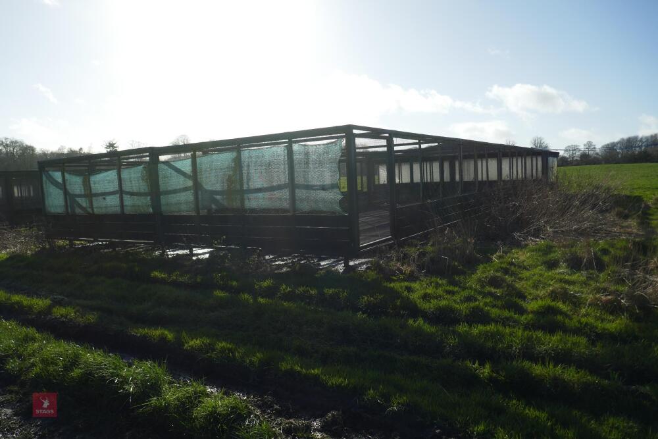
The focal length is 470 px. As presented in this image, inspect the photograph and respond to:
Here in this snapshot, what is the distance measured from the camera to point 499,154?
15.8m

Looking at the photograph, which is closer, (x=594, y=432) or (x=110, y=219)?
(x=594, y=432)

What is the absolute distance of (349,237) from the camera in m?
8.08

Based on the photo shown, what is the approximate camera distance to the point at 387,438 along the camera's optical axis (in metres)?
3.24

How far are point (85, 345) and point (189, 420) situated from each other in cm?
235

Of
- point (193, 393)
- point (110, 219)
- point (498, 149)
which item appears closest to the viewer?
point (193, 393)

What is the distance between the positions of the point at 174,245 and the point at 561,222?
884 cm

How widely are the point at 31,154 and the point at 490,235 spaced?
146 ft

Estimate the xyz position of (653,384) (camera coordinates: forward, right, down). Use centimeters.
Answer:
(379, 260, 132)

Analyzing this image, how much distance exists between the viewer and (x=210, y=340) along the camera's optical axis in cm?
501

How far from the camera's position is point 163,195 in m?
10.9

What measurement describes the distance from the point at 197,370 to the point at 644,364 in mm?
4019

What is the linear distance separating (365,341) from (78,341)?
11.1 feet

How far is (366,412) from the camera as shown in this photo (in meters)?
3.58

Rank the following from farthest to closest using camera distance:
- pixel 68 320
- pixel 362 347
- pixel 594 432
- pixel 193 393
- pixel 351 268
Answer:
1. pixel 351 268
2. pixel 68 320
3. pixel 362 347
4. pixel 193 393
5. pixel 594 432

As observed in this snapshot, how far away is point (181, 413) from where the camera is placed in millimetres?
3582

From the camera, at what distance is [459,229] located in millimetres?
10359

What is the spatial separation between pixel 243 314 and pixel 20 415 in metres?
2.50

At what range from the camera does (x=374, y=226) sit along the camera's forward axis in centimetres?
1315

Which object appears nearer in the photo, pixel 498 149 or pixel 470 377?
pixel 470 377

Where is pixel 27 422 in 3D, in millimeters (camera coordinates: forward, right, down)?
(3748, -2390, 1614)

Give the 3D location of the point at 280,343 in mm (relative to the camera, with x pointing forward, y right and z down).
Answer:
(4953, -507, 1298)
